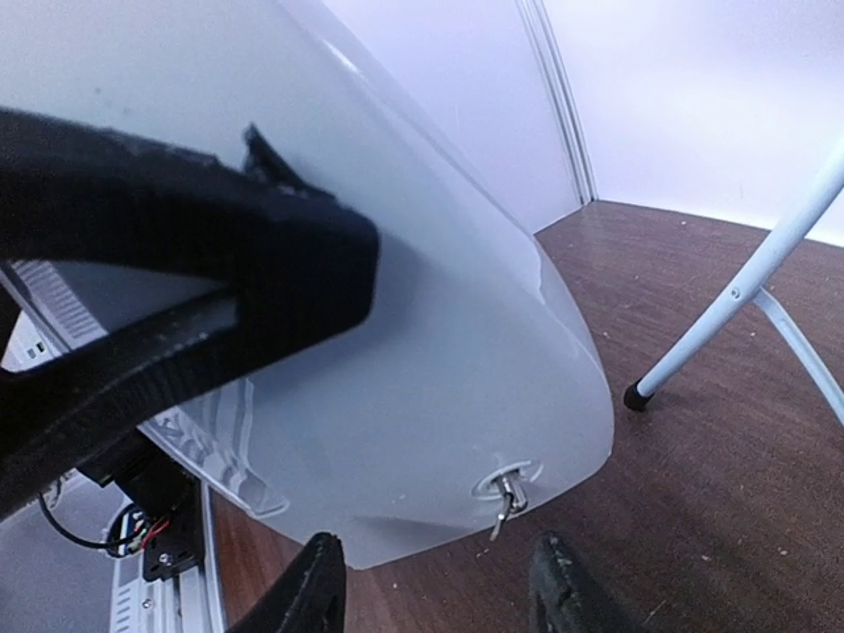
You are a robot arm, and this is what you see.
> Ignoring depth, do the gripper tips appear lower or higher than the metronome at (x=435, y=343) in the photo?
Lower.
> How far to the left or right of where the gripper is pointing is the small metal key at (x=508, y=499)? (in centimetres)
Right 2.0 centimetres.
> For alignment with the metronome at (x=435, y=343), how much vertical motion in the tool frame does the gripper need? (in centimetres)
Up 5.4 centimetres.
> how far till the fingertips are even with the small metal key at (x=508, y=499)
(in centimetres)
2.2 centimetres.
